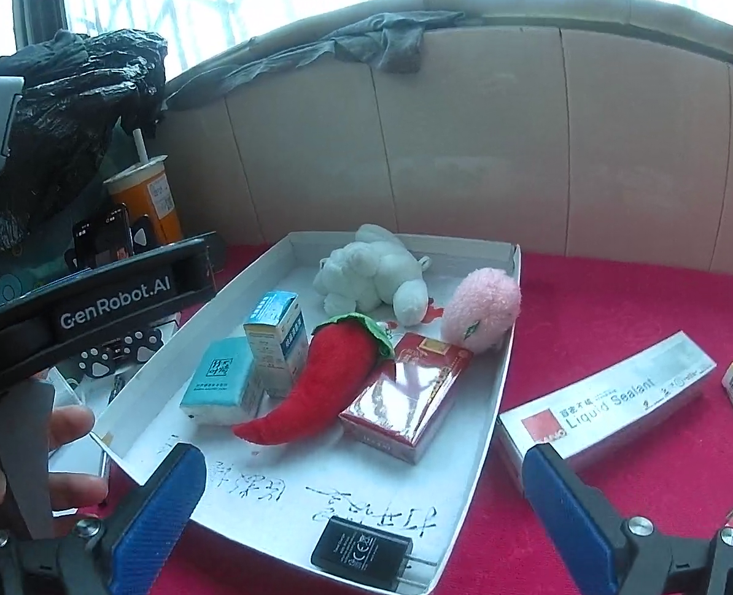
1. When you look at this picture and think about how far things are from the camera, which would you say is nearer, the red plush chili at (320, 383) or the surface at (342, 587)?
surface at (342, 587)
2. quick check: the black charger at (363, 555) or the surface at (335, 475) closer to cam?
black charger at (363, 555)
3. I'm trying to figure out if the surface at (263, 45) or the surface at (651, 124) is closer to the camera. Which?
surface at (651, 124)
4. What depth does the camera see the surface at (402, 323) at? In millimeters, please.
308
